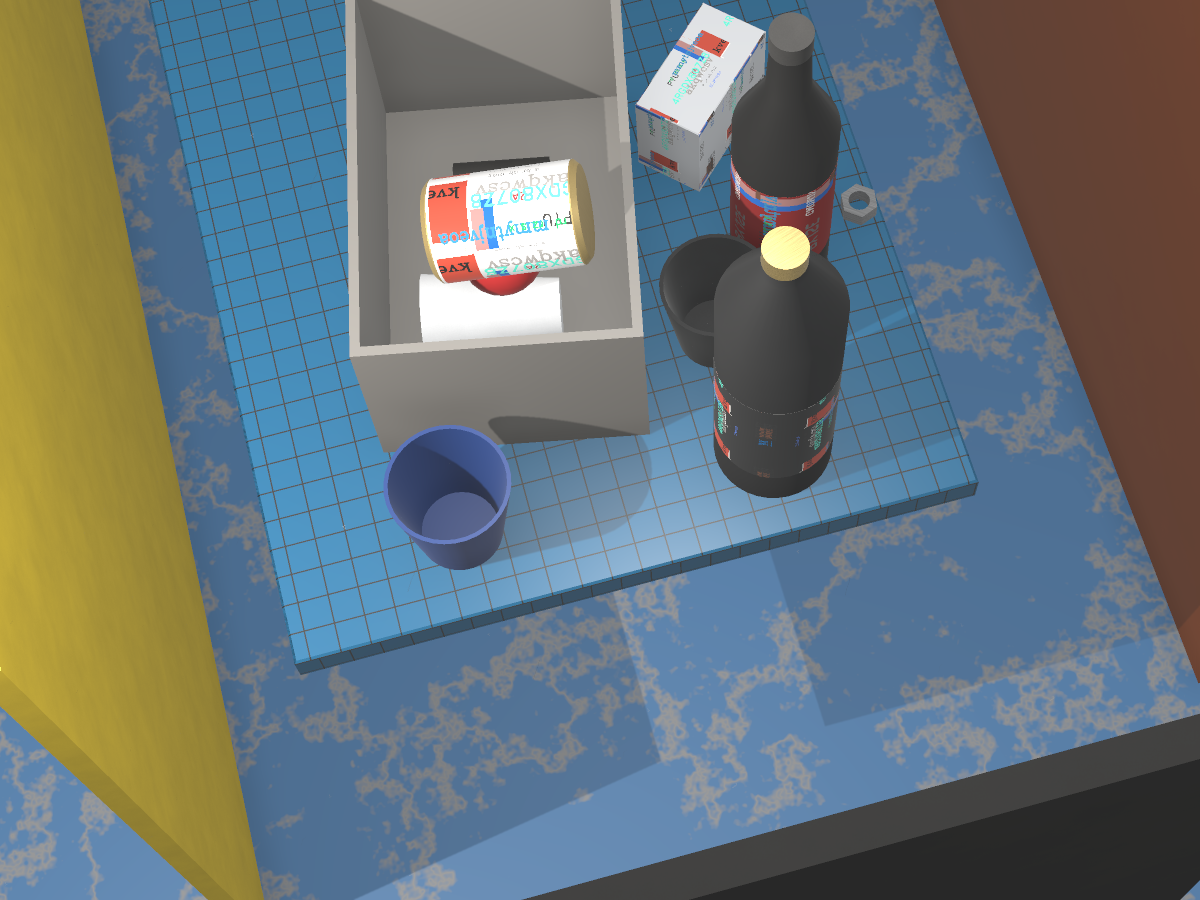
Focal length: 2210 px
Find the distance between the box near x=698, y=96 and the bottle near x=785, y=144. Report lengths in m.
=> Straight line: 0.18 m.
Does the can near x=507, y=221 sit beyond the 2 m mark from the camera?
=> no
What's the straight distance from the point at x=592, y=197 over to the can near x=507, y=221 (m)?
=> Just about 0.23 m.
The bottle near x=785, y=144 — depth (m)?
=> Maybe 1.51 m.
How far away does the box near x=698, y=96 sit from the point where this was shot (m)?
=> Estimated at 1.66 m.
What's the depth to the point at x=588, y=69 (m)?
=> About 1.73 m from the camera.
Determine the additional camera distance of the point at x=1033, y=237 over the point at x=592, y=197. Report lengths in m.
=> 0.82 m.
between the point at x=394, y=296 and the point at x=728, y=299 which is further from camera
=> the point at x=394, y=296
